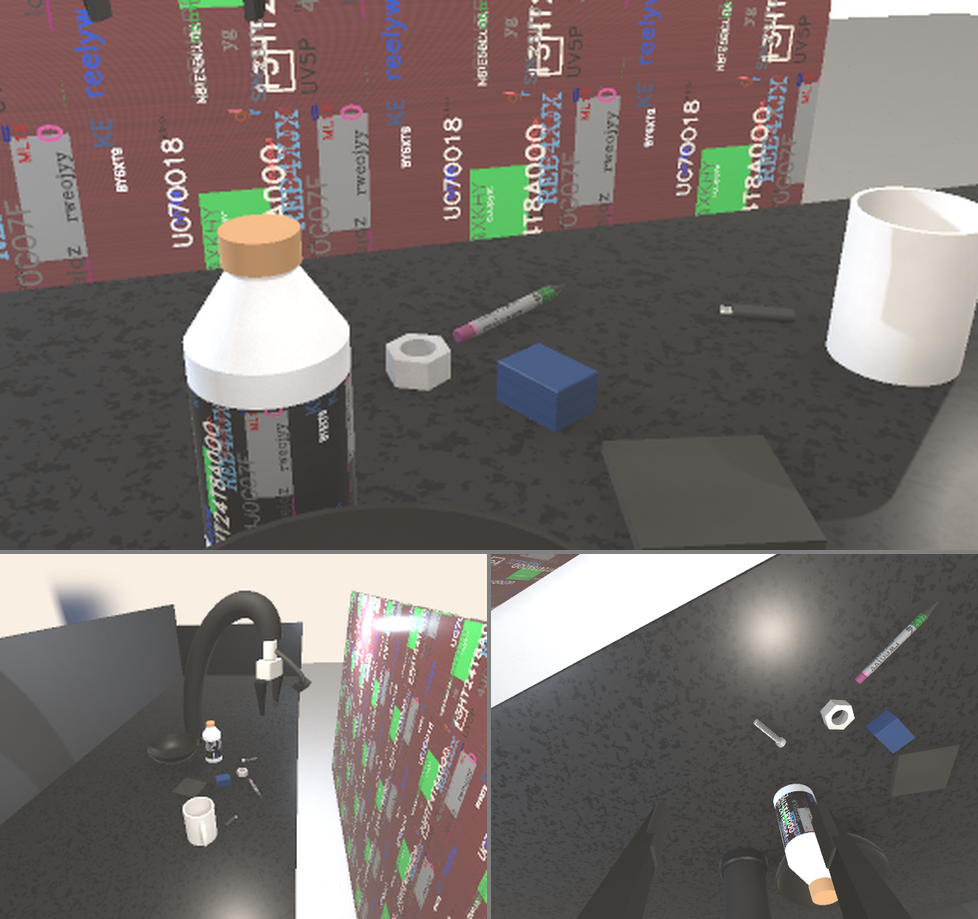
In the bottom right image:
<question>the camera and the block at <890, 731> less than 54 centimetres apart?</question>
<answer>yep</answer>
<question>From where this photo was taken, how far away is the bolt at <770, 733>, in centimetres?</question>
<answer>about 31 centimetres</answer>
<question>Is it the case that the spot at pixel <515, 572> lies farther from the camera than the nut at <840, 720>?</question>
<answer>yep</answer>
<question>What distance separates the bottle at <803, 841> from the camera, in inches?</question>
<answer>about 11 inches</answer>
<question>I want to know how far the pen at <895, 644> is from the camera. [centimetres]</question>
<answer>about 26 centimetres</answer>
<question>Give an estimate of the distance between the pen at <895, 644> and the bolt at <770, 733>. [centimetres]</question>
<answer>about 17 centimetres</answer>
